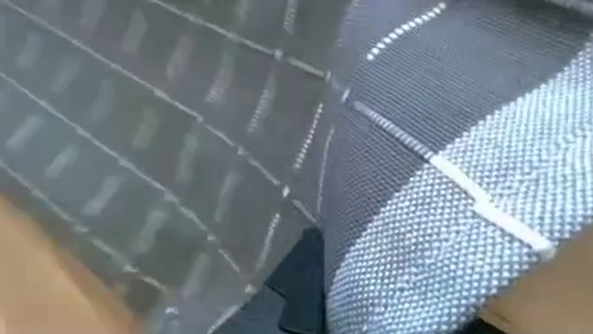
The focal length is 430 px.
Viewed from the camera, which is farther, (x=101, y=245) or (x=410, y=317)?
(x=101, y=245)

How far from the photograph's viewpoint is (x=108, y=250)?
8.77 inches

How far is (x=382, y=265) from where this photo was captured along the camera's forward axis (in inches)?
3.02

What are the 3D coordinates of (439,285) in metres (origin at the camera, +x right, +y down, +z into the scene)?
(0.023, 0.019, 0.069)

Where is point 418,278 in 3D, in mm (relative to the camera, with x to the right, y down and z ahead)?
(20, 19, 71)

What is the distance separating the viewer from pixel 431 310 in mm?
63

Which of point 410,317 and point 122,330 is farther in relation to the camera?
point 122,330

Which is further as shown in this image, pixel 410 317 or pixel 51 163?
pixel 51 163

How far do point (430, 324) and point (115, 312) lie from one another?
19.9cm

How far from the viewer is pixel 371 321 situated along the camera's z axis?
6.8 centimetres

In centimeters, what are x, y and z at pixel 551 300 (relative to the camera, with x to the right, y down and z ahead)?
(9.1, 4.7, 15.0)

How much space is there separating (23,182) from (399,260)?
244 mm

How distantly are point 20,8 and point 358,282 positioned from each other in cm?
28.5

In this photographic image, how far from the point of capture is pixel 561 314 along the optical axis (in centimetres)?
14.8

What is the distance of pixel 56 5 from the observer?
10.03 inches

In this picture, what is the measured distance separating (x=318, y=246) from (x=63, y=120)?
0.211 metres

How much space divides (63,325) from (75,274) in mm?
29

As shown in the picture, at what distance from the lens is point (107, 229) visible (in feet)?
0.739

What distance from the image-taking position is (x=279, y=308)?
0.066 metres

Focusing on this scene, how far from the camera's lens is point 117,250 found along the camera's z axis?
8.72 inches
